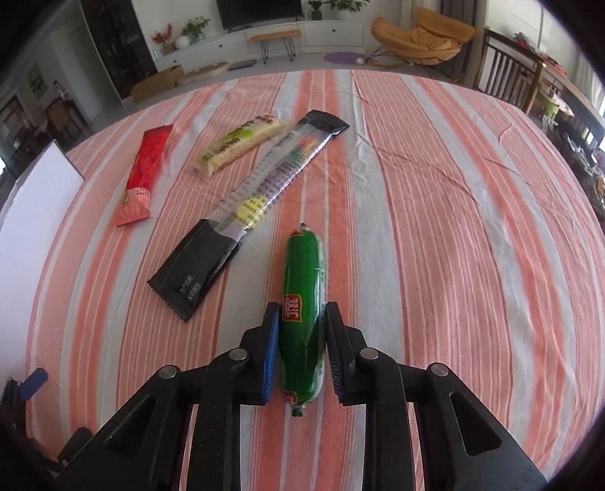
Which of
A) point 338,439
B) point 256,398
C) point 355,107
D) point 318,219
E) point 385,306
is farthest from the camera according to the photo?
point 355,107

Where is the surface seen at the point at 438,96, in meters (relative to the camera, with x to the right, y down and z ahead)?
(0.209, -0.231, 0.248)

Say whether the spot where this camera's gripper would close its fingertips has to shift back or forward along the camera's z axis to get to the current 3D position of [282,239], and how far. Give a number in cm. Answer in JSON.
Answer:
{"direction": "forward", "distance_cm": 2.6}

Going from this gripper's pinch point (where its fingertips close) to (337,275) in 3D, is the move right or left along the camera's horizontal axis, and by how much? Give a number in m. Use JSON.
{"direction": "right", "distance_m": 0.022}

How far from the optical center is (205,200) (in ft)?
0.597

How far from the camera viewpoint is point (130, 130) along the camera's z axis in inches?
11.96

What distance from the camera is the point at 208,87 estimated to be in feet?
1.075

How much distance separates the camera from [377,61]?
1.442 meters

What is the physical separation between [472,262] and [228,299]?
6.60 inches

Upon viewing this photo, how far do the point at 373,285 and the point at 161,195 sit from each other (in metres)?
0.202

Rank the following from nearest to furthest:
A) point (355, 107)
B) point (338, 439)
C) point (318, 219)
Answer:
point (338, 439) → point (318, 219) → point (355, 107)

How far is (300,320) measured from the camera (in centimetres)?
10.9

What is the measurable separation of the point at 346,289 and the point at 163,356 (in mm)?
127

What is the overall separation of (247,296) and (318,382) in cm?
6.7

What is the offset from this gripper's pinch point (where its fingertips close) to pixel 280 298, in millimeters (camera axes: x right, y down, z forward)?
(-13, -8, 7)

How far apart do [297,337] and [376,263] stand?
6.9 cm

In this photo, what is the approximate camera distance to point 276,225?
16.1 centimetres

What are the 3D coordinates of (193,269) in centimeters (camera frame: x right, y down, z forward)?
(-6.8, 1.3, 13.9)

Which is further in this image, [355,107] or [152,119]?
[152,119]

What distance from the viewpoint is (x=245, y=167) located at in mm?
196

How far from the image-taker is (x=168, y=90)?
1875 millimetres

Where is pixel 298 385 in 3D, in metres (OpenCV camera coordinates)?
(0.000, 0.063, 0.096)

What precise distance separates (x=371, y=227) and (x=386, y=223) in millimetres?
12

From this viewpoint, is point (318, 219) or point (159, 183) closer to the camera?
point (318, 219)

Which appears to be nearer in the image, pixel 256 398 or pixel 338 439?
pixel 256 398

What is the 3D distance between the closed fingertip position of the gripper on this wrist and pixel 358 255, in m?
0.051

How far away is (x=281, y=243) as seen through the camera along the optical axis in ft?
0.507
